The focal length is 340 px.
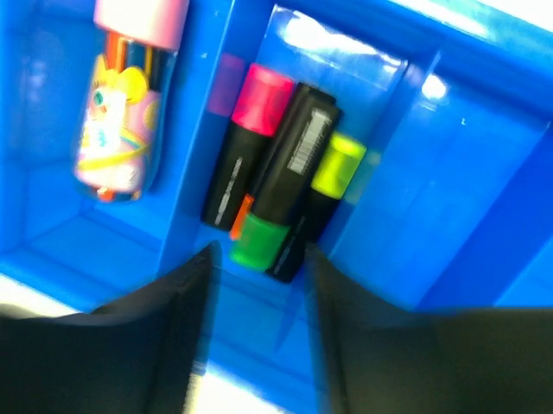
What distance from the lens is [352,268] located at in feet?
0.761

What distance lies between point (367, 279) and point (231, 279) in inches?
3.79

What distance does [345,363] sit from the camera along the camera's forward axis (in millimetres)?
77

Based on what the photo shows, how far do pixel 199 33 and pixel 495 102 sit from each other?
0.168m

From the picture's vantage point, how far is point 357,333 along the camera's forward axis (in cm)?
6.6

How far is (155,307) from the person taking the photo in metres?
0.078

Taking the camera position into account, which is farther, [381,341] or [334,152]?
[334,152]

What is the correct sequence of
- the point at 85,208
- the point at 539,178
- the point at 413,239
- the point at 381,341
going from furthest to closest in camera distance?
1. the point at 85,208
2. the point at 413,239
3. the point at 539,178
4. the point at 381,341

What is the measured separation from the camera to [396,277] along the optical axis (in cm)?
22.8

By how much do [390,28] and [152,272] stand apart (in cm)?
19.1

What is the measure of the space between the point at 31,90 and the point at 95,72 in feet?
0.103

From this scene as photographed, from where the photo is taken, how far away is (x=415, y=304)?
0.232 meters

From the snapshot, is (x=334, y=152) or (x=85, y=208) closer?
(x=334, y=152)

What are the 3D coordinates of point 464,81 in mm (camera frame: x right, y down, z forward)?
(98, -68, 174)

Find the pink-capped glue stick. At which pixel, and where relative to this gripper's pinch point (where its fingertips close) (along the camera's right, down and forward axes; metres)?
[125, 112], offset (-0.074, -0.070, 0.030)

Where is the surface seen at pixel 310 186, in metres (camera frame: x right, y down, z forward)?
(0.019, -0.015, 0.194)

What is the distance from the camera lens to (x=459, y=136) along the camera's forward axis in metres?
0.188

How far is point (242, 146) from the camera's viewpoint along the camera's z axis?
0.646 feet
